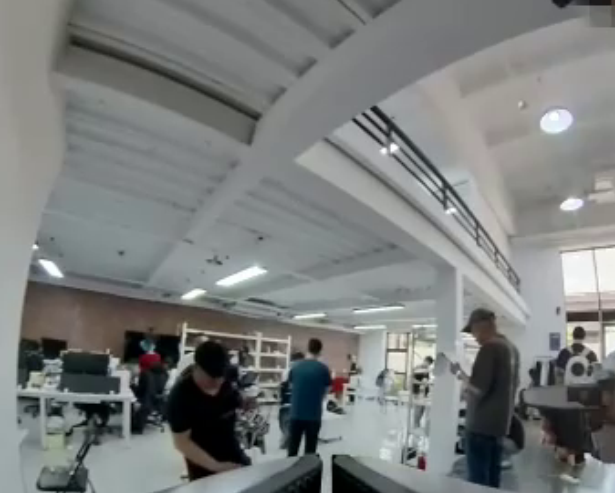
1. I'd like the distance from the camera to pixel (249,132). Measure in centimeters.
The depth is 168.1 cm.
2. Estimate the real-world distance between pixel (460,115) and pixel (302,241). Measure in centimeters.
I'd say 404.0 cm.
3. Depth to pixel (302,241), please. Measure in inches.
Maybe 138.1 in.
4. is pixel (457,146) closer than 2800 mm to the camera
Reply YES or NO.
NO
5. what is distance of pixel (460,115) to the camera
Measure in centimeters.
Its depth is about 480.5 cm.
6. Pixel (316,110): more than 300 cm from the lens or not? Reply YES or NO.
NO
